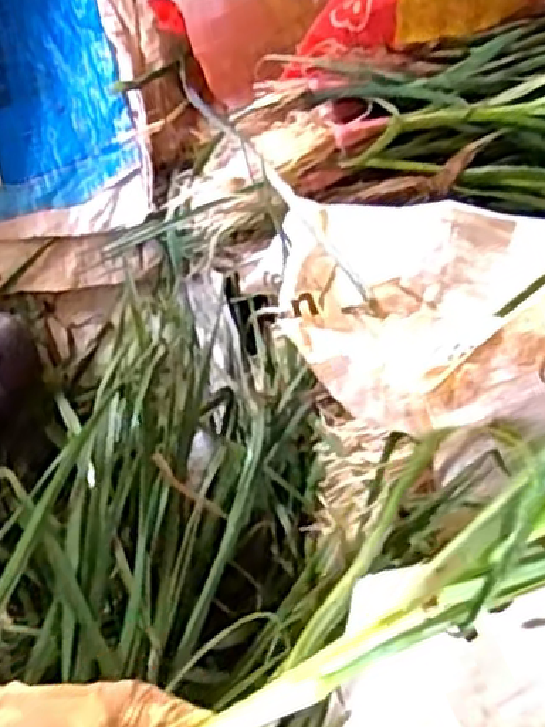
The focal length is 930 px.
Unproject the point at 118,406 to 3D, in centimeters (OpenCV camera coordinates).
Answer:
(-10.6, 2.9, 64.1)

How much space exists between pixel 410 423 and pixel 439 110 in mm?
273

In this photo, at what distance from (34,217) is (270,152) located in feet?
0.810

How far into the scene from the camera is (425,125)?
650mm

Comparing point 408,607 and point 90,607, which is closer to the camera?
point 408,607

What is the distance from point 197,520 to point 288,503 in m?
0.064

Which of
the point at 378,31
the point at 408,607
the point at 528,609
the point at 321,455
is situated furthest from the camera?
the point at 378,31

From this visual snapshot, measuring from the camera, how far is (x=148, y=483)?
62.3cm

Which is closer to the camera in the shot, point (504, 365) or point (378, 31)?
point (504, 365)

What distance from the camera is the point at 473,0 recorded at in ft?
2.475

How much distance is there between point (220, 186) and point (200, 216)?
2.7cm

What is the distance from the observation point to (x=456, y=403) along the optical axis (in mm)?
476

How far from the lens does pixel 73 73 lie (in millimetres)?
802

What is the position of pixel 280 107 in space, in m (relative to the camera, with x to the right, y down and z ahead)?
(0.006, -0.194, 0.687)

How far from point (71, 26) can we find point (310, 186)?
0.319m

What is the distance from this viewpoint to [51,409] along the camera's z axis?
0.749m

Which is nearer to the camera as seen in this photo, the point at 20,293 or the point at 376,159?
the point at 376,159

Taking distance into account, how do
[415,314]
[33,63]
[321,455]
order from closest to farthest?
[415,314]
[321,455]
[33,63]

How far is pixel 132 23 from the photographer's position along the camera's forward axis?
0.778 metres

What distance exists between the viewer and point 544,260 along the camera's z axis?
59.3cm

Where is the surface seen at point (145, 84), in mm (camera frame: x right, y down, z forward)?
(-106, -232, 750)

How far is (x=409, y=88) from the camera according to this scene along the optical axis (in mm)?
662

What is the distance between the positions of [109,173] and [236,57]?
5.75 inches
